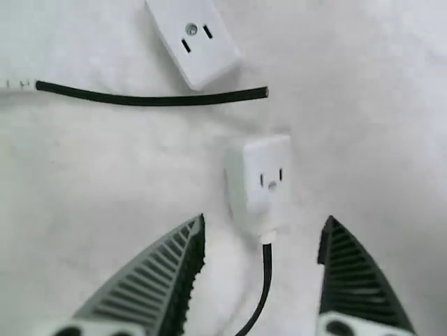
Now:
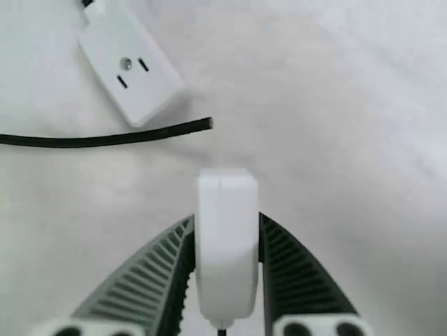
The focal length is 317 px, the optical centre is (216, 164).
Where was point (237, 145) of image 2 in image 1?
[284, 117]
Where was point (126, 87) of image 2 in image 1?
[190, 52]
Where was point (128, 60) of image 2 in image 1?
[194, 26]
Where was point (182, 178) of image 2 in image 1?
[228, 143]
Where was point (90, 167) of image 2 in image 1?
[142, 125]
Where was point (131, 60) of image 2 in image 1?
[197, 26]
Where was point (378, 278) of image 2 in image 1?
[394, 252]
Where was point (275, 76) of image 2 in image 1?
[328, 55]
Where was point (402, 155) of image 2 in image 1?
[431, 140]
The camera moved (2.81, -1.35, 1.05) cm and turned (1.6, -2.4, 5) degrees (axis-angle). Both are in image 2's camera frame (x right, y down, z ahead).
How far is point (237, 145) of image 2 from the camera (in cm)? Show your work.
In image 1: (284, 117)
Lens distortion: small
Corrected for the turn = (284, 117) rotated by (-1.6, 2.4, -5) degrees = (294, 119)
Shift in x = 294 - 237 = 57 px
Pixels from centre = 294 - 216 = 78 px
Depth = (focal length × move right - pixels from centre × move ahead) / shift = (317 × 2.81 - 78 × 1.05) / 57 = (890.77 - 81.9) / 57 = 808.87 / 57 = 14.2 cm
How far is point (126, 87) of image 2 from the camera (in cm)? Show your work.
In image 1: (190, 52)
Lens distortion: small
Corrected for the turn = (190, 52) rotated by (-1.6, 2.4, -5) degrees = (194, 64)
Shift in x = 194 - 126 = 68 px
Pixels from centre = 194 - 216 = -22 px
Depth = (focal length × move right - pixels from centre × move ahead) / shift = (317 × 2.81 - (-22) × 1.05) / 68 = (890.77 - (-23.1)) / 68 = 913.87 / 68 = 13.4 cm
